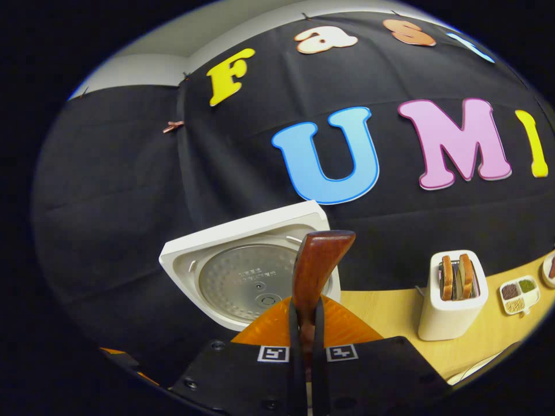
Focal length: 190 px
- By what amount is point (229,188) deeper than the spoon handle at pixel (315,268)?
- Point (229,188) sits 0.581 metres further back.
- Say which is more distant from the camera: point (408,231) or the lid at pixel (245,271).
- Point (408,231) is further away.
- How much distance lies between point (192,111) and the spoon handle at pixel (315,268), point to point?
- It's about 0.884 metres.
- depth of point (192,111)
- About 0.671 metres.
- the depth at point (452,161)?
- 0.331 metres from the camera.
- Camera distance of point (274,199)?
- Roughly 0.645 metres from the viewpoint.
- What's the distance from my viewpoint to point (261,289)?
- 0.243 metres from the camera.
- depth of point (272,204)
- It's roughly 0.650 metres from the lens.
